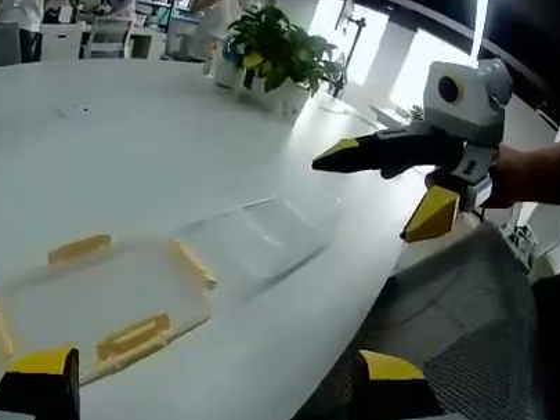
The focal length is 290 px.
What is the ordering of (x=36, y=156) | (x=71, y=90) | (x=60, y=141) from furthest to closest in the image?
(x=71, y=90), (x=60, y=141), (x=36, y=156)

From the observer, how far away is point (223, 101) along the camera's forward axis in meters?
0.81

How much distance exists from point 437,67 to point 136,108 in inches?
22.61

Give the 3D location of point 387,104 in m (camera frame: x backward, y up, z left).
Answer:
(-4.360, 1.698, -1.825)

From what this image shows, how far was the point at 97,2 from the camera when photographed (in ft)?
9.35

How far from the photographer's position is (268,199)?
0.44m

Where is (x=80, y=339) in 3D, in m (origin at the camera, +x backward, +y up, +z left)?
(-0.166, -0.099, 0.145)

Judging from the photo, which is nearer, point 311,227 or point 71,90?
point 311,227

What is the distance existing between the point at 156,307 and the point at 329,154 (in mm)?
202

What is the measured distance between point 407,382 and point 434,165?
0.772ft

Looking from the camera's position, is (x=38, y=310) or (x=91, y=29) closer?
(x=38, y=310)

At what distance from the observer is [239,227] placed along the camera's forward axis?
1.175ft

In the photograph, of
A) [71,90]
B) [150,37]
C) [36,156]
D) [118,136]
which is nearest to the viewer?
[36,156]

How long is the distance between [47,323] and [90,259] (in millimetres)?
80

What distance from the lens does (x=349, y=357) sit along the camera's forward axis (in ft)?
0.86

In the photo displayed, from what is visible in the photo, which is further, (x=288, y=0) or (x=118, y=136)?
(x=288, y=0)

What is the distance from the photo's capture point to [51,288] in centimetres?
18.4

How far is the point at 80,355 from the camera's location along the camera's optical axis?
156 millimetres

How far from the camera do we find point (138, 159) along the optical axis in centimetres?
39.5

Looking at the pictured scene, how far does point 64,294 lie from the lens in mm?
186

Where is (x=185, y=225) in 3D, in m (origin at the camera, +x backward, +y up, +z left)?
(-0.321, -0.018, 0.106)

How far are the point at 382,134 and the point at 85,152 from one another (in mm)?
395

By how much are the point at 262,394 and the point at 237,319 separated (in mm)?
73
